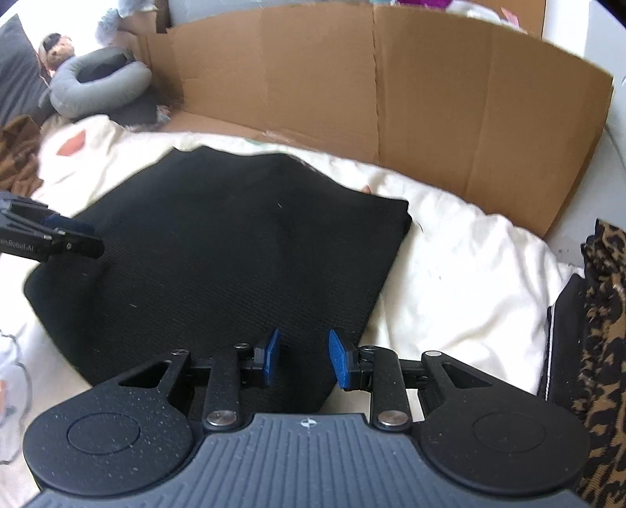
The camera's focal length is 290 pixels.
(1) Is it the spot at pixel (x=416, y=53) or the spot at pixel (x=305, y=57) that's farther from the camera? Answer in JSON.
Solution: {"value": "spot at pixel (x=305, y=57)"}
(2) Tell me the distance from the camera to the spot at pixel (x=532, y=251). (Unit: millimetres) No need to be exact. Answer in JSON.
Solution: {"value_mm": 224}
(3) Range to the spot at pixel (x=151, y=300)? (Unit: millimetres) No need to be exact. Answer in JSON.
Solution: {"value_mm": 194}
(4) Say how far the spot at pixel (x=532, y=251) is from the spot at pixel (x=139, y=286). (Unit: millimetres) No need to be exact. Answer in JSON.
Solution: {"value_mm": 348}
